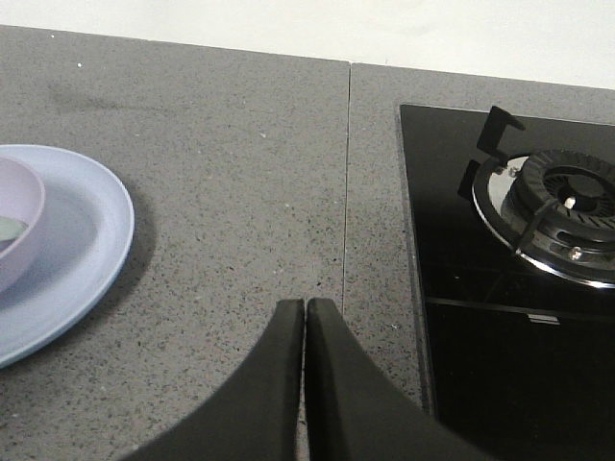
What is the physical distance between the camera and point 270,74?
2.009ft

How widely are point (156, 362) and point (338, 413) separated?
27.4 cm

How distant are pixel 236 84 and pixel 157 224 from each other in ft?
0.838

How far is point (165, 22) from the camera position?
2.021 feet

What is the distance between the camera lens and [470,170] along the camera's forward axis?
1.601 feet

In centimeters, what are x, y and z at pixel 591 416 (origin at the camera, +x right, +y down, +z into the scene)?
(18.0, 12.7, 30.4)

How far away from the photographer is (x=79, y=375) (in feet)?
0.993

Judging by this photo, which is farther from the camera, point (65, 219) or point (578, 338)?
point (65, 219)

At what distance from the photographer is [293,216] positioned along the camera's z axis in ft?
1.391

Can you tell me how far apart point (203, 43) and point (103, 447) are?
1.690 feet

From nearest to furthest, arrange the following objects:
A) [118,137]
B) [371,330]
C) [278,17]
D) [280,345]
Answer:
[280,345], [371,330], [118,137], [278,17]

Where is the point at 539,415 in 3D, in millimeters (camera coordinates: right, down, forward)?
(146, 125, 302)

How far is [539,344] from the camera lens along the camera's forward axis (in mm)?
341

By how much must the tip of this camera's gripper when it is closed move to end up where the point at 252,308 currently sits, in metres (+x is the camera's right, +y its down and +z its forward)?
(-0.041, 0.038, 0.229)

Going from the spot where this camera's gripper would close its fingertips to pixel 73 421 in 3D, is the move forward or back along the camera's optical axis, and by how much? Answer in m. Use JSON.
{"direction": "forward", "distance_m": 0.161}

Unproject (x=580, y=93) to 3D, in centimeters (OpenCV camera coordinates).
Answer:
(35.9, -16.3, 63.2)

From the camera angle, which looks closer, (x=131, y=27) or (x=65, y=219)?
(x=65, y=219)

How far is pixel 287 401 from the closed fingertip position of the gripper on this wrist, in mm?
47

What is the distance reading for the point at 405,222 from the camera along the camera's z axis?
42.9cm

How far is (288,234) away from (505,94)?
15.03 inches

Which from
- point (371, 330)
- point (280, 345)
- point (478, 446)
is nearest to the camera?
point (280, 345)

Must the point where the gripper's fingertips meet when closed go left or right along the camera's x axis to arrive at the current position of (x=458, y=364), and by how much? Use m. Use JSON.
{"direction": "right", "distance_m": 0.102}

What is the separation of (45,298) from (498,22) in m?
0.588

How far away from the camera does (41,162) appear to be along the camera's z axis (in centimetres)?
42.4

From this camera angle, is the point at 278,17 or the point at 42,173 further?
the point at 278,17

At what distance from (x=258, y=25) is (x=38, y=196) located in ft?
1.251

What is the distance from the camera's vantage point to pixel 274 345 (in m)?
0.091
